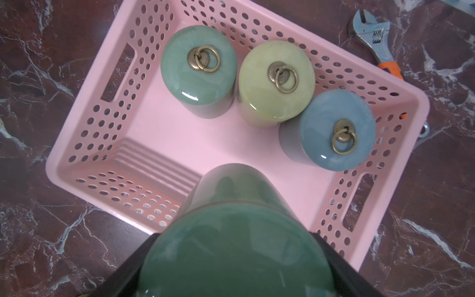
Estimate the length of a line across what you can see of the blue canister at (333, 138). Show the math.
True size ~ 7.6 cm
Opposite edges: (307, 106), (356, 166)
Size in pixels = sqrt((356 - 307)**2 + (166 - 106)**2) = 77 px
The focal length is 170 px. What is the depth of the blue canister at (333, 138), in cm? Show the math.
Depth = focal length * true size / size in pixels = 170 * 7.6 / 77 = 16.8 cm
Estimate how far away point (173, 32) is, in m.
0.25
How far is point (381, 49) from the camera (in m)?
0.25
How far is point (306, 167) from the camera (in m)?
0.26
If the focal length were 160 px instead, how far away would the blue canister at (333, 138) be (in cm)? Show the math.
Depth = focal length * true size / size in pixels = 160 * 7.6 / 77 = 15.8 cm
